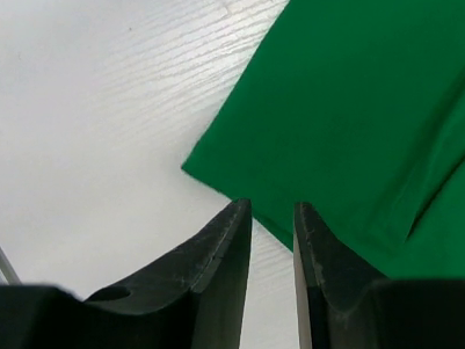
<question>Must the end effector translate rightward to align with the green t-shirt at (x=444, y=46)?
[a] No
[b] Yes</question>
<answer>[b]</answer>
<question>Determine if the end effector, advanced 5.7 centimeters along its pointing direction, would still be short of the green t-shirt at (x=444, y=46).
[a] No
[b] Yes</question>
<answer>[b]</answer>
